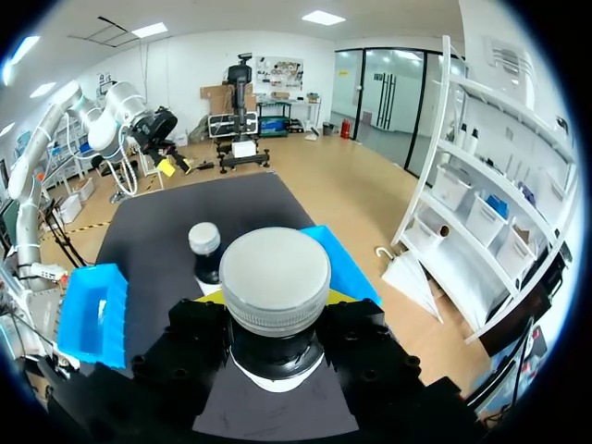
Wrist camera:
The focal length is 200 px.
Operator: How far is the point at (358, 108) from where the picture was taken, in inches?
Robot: Maybe 146.6 inches.
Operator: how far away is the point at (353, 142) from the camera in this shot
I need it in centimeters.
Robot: Around 392.5 centimeters.
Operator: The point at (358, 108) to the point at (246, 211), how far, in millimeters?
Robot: That's roughly 4337 millimeters.
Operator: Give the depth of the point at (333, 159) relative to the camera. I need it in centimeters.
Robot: 302.4 centimeters from the camera.
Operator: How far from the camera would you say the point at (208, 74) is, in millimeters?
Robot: Estimated at 3080 millimeters.
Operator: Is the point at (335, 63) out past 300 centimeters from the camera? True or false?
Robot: true
